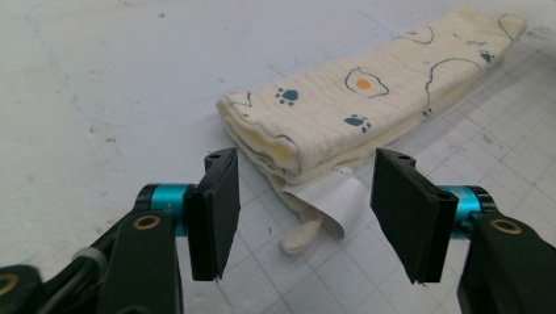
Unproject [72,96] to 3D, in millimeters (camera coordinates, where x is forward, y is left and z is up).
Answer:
(181, 131, 39)

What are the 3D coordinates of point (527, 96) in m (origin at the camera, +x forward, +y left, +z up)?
(0.254, -0.225, 0.054)

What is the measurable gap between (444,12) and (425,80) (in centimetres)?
21.0

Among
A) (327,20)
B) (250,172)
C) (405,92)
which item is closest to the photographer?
(250,172)

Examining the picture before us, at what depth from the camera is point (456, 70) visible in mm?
214

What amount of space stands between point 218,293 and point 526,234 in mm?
111

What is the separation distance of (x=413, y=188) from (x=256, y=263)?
8.4 centimetres

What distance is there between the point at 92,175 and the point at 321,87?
14.3cm

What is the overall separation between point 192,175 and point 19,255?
8.0 cm

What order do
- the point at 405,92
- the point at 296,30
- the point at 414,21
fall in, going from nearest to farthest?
the point at 405,92
the point at 296,30
the point at 414,21

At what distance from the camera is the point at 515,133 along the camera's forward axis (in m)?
0.220

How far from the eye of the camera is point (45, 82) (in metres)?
0.185

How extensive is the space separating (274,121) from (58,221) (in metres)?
0.114

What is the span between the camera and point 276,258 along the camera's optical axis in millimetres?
137

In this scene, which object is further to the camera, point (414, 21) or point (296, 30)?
point (414, 21)

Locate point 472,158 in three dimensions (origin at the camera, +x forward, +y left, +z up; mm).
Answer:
(197, -135, -1)

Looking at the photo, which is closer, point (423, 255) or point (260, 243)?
point (423, 255)

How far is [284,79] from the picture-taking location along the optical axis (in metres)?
0.192

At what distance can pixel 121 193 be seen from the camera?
0.146m

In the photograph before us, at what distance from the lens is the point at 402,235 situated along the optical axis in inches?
3.25

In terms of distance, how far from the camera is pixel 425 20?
1.057 ft

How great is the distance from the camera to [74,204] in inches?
5.50

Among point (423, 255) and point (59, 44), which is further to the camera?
point (59, 44)
